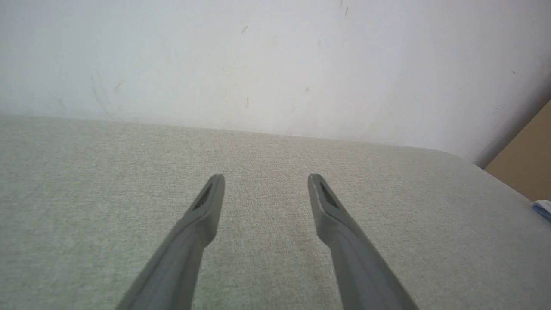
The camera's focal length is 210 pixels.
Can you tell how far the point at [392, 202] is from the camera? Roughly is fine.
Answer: I'd estimate 22 cm.
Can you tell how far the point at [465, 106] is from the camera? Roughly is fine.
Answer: I'd estimate 65 cm.
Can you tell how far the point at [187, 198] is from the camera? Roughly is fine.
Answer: I'd estimate 17 cm.
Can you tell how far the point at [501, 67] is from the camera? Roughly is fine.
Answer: I'd estimate 59 cm.
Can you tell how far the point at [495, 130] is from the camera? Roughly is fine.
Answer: I'd estimate 80 cm.
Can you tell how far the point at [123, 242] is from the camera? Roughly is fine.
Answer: I'd estimate 13 cm.
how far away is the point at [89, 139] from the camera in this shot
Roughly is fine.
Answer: Maybe 21 cm.
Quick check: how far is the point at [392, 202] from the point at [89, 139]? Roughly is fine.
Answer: Roughly 32 cm.
